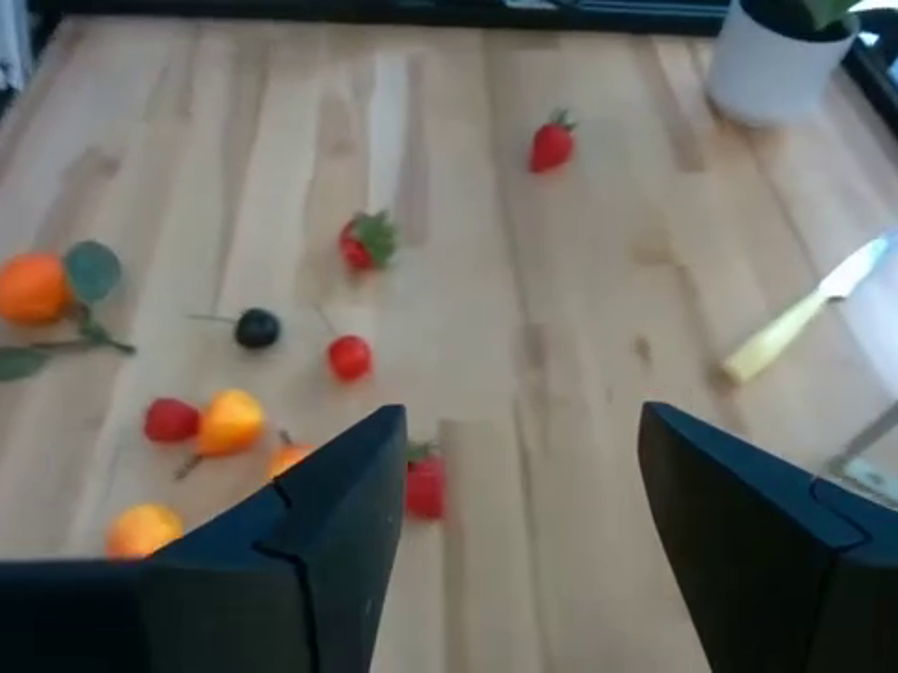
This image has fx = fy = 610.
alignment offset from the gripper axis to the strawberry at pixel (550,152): right 41 millimetres / up 22 millimetres
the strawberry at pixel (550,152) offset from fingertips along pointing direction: 372 millimetres
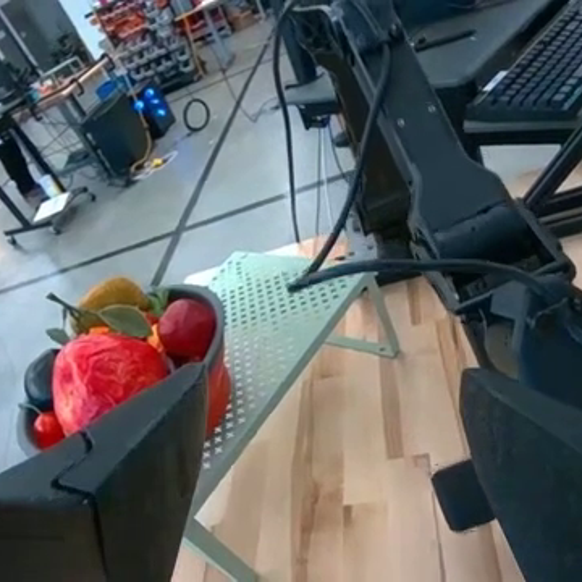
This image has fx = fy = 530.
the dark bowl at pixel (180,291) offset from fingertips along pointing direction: 370 millimetres
